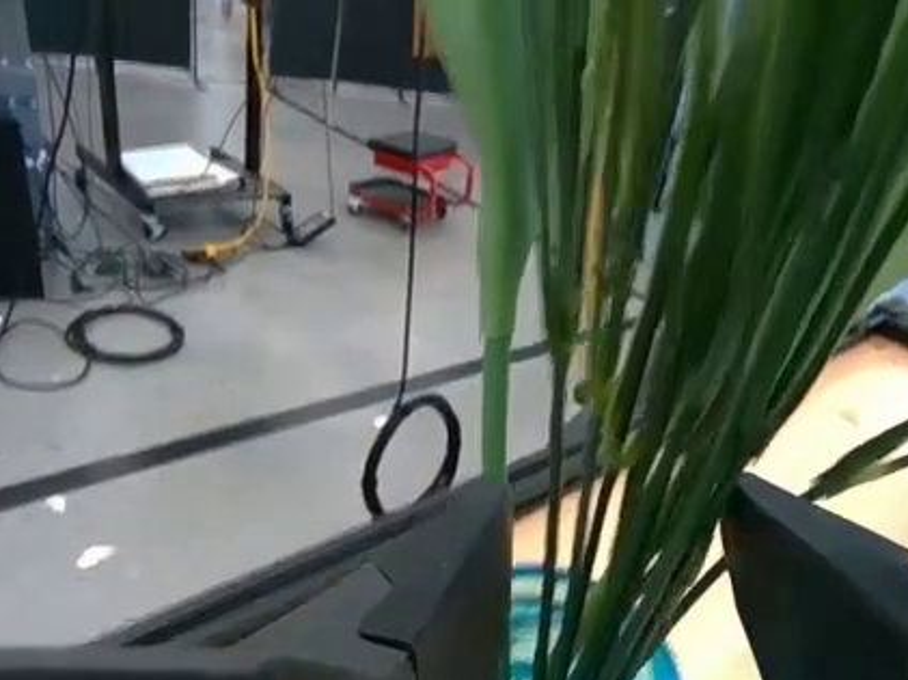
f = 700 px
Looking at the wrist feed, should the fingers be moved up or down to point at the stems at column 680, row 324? up
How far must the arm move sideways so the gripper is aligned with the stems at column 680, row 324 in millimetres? 6 to the right
